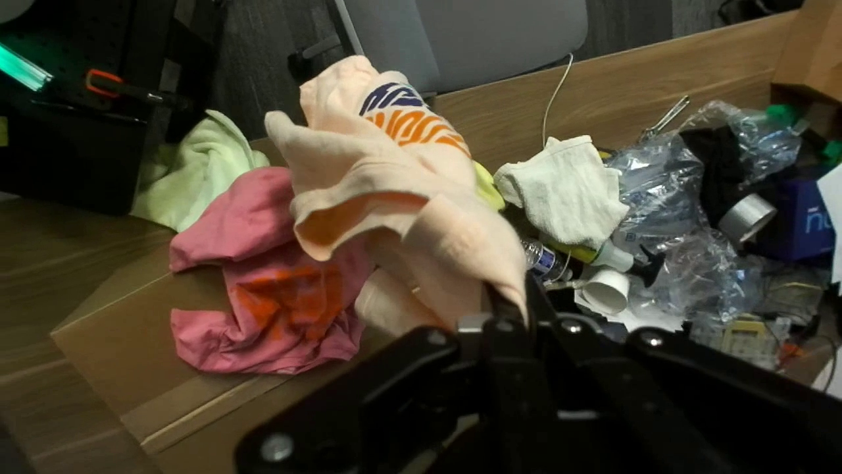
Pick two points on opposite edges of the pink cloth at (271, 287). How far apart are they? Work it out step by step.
Real span ~ 27.2 cm
Edges: (271, 167), (271, 372)
Span in pixels = 372 - 167 = 205 px
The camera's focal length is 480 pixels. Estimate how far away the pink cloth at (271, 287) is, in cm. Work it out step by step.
Distance = focal length * real span / span in pixels = 480 * 27.2 / 205 = 63.7 cm
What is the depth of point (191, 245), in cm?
55.7
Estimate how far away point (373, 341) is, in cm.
68.8
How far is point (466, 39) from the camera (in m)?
1.025
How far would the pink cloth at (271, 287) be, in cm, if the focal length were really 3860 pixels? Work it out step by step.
Distance = focal length * real span / span in pixels = 3860 * 27.2 / 205 = 512.2 cm
